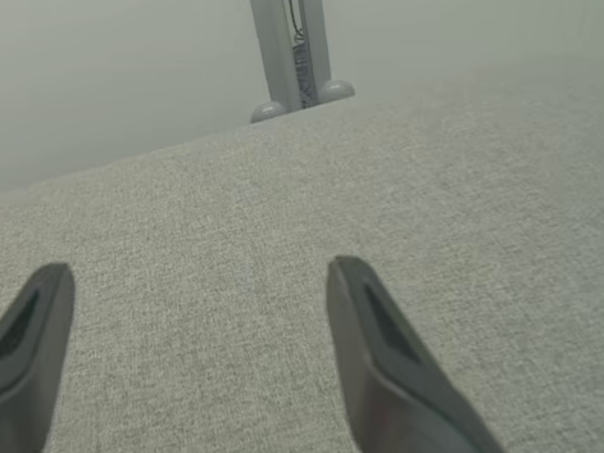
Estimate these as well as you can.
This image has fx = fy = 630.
* **distance camera to the point at (527,162):** 31.5cm
* **viewer distance to the point at (318,34):** 64.6cm
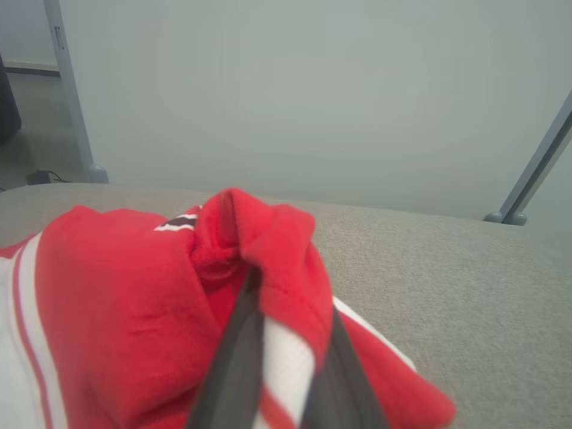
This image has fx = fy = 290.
* **distance camera to the point at (384,289):** 24.3cm
* **viewer distance to the point at (460,160):** 61.4cm
